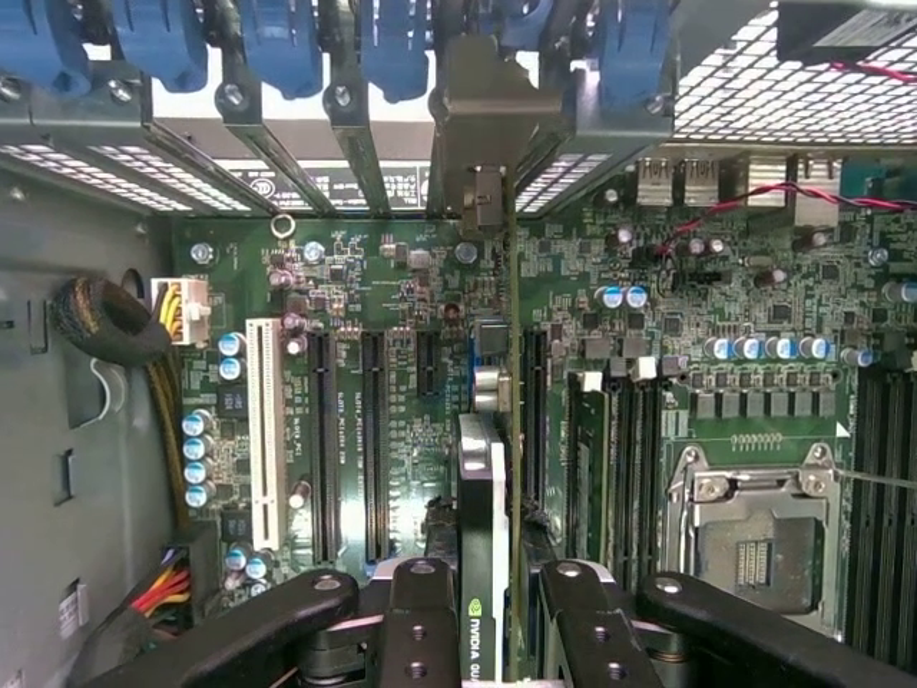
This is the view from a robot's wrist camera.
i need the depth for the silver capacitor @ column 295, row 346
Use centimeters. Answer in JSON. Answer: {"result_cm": 20.8}
